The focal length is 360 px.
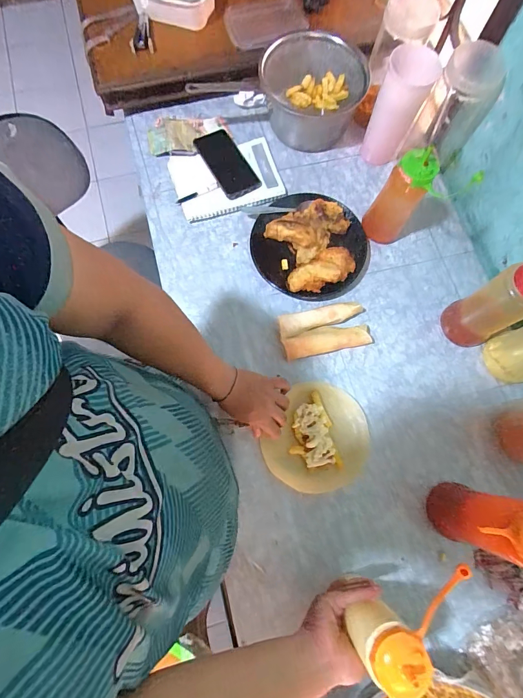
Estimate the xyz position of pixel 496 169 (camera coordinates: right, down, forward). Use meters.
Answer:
(0.428, -0.327, 0.657)

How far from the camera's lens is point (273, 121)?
0.741 m

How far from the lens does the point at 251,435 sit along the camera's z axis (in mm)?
617

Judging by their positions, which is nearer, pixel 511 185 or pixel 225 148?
pixel 511 185

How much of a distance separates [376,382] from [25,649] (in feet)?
1.933

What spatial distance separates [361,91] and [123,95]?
1.574 ft

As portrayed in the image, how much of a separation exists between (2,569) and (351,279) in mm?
652

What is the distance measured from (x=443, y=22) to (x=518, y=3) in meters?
0.199

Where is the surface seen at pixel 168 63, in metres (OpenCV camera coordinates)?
(-0.207, -0.637, 0.803)

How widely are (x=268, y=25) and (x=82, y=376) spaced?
831 millimetres

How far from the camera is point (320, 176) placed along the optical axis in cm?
75.4

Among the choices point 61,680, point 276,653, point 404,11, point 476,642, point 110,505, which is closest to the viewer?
point 61,680

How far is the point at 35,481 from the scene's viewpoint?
19.0 cm

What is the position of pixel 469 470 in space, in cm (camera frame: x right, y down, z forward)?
(36.2, 21.1, 62.9)

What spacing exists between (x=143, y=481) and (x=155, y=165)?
68.7 cm

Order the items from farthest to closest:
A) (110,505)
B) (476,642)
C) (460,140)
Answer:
(460,140) → (476,642) → (110,505)

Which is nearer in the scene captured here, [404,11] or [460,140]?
[404,11]

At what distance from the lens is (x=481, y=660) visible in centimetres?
52.8

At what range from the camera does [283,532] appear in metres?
0.598

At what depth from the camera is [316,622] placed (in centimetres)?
43.0

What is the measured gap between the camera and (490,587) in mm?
579

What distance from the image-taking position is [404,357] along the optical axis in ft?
2.196

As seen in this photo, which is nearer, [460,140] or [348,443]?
[348,443]
